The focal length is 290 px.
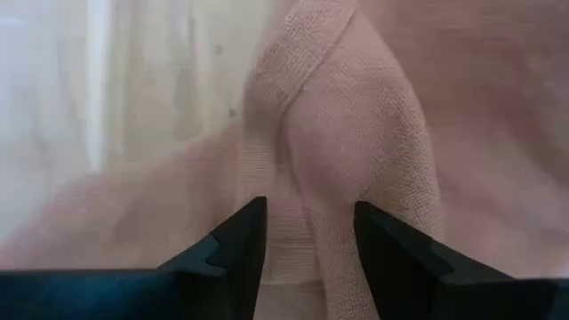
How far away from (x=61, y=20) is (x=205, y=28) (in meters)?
0.059

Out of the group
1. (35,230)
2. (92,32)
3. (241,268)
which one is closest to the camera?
(241,268)

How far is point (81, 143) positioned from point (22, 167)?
0.020 meters

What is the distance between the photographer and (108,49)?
0.123 meters

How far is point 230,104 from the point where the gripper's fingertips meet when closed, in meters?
0.064

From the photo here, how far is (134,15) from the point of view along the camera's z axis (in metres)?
0.130

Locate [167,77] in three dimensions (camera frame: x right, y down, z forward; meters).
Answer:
(-0.053, -0.038, 0.130)

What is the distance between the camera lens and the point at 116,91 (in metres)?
0.120

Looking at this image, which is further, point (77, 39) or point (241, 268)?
point (77, 39)

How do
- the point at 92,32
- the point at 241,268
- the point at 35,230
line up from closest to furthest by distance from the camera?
the point at 241,268
the point at 35,230
the point at 92,32

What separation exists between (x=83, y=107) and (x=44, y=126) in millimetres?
15

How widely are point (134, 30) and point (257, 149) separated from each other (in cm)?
7.9

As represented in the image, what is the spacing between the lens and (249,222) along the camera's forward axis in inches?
3.23

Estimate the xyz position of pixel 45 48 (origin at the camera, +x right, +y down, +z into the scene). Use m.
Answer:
(-0.095, -0.045, 0.114)

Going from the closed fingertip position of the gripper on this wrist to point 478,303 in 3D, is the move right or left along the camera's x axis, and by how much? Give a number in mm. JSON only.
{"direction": "right", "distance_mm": 22}

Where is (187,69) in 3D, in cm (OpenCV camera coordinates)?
(-4.5, -4.3, 13.4)

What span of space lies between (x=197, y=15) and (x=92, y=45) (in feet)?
0.162

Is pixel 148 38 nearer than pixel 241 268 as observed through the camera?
No

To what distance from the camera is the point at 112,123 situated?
0.385ft

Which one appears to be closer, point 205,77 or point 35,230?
point 35,230

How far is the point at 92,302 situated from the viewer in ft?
0.116

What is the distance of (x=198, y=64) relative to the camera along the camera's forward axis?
0.136 meters

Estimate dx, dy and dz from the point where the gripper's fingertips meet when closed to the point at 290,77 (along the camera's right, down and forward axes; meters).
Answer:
(-0.008, -0.051, 0.004)

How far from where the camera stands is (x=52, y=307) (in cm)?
3.6

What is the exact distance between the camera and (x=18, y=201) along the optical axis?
100 millimetres

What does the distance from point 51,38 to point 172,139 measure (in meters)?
0.062

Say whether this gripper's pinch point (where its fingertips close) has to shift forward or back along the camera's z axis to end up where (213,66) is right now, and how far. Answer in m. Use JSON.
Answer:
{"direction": "forward", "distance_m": 0.029}
